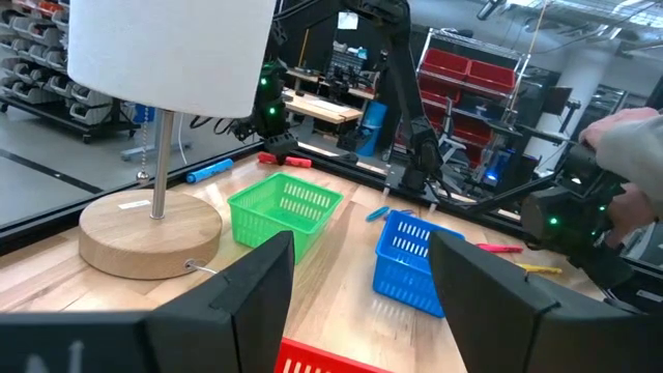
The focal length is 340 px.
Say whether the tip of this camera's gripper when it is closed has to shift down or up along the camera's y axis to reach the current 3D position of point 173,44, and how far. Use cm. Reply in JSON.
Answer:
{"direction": "up", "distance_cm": 13.3}

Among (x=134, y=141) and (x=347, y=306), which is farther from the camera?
(x=134, y=141)

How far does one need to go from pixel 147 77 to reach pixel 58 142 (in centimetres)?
320.3

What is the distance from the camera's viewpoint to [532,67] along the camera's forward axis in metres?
4.119

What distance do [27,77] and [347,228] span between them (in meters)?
3.430

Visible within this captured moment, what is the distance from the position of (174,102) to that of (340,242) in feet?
1.012

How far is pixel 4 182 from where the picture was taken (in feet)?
6.504

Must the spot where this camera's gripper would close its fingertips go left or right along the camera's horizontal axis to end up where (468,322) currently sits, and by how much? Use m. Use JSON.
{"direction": "right", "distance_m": 0.023}

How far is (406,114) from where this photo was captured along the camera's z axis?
703 mm

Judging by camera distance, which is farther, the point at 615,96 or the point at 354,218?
the point at 615,96

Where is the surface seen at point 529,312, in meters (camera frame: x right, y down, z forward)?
(0.036, 0.022, 0.061)

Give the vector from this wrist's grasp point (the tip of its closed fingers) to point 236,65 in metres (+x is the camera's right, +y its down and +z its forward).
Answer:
(-0.095, -0.127, 0.182)

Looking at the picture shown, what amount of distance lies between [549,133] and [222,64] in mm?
4064

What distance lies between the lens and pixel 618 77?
12.358ft

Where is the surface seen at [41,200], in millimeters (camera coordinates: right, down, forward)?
(-1695, 60, 1923)

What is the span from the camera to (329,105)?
2490mm

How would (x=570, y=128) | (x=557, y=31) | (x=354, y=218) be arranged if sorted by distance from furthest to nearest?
(x=557, y=31) > (x=570, y=128) > (x=354, y=218)

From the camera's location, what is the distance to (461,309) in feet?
0.281

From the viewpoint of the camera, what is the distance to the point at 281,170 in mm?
724

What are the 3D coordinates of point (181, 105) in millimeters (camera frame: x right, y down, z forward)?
(-125, -70, 274)

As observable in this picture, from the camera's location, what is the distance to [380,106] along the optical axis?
176.75 inches

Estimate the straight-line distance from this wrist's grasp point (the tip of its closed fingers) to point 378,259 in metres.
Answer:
0.304

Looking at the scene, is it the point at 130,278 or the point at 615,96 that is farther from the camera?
the point at 615,96

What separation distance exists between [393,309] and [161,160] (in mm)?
303

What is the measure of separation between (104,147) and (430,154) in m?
3.034

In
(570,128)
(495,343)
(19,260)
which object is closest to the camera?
(495,343)

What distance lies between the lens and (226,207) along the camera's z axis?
0.503 meters
